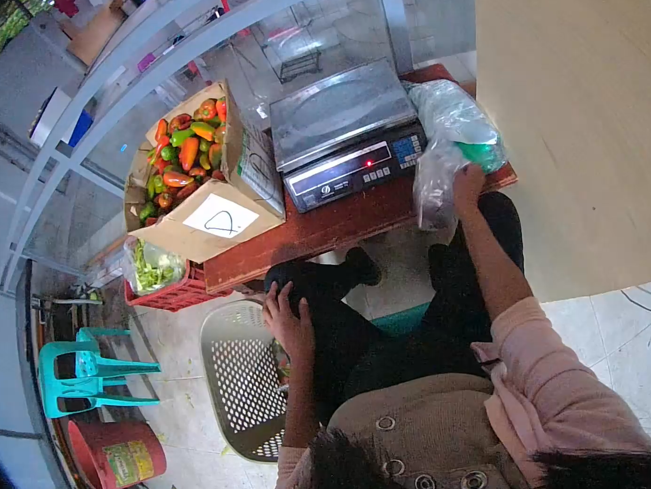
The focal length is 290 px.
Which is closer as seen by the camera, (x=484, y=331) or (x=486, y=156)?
(x=484, y=331)

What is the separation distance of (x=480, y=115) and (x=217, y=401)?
104.8 cm

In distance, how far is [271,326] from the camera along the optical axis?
550mm

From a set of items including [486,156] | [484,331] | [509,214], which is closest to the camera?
[484,331]

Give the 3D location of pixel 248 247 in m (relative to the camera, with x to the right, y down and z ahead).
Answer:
(-0.206, 0.009, 0.752)

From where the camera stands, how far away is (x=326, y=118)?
64.3cm

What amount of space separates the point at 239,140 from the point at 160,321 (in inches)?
50.64

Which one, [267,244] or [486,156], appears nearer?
[486,156]

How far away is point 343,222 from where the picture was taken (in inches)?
26.55

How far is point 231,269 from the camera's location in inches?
29.62

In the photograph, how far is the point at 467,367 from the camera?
374mm

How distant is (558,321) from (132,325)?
2.20m

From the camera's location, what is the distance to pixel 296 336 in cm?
50.2

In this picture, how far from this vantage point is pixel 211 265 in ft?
2.57

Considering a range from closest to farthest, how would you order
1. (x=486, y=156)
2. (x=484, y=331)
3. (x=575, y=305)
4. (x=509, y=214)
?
(x=484, y=331)
(x=509, y=214)
(x=486, y=156)
(x=575, y=305)

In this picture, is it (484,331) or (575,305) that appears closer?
(484,331)

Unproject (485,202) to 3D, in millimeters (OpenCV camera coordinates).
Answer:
(318, -83, 510)

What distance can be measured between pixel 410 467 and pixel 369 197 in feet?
1.83

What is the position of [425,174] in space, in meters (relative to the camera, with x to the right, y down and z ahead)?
(0.196, -0.139, 0.538)

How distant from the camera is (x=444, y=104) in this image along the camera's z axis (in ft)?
1.99

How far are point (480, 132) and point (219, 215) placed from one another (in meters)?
0.62

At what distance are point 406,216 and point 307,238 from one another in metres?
0.24

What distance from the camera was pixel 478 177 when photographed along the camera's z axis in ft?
1.64
